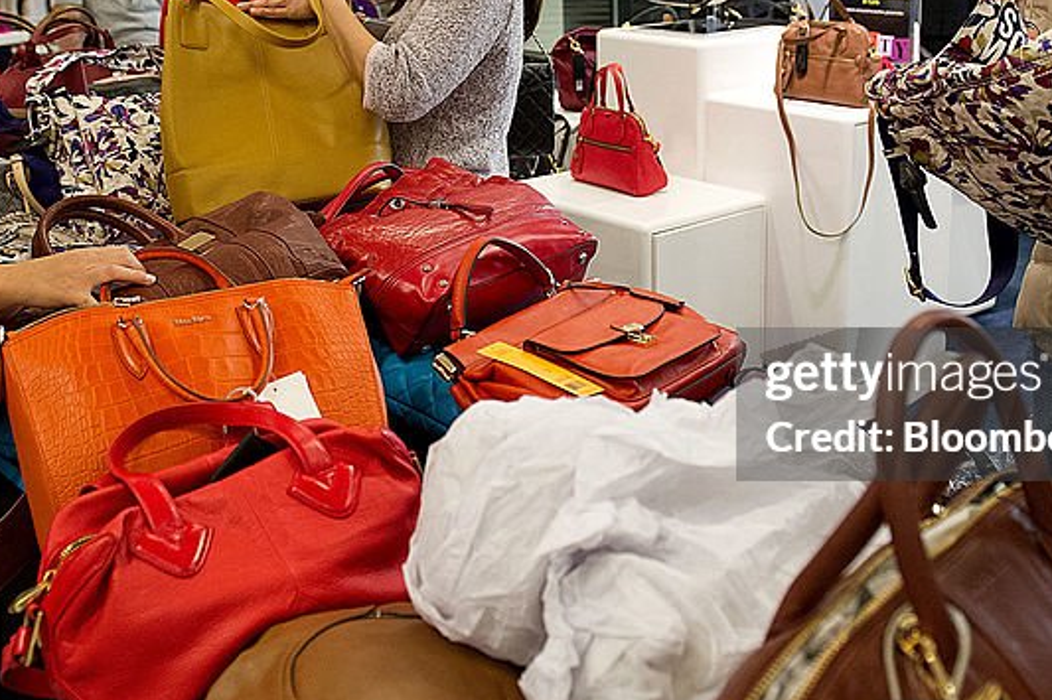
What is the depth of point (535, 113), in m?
3.752
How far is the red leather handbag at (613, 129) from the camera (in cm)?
360.0
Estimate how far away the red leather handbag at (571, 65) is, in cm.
464.8
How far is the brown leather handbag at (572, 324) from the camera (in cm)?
175.1
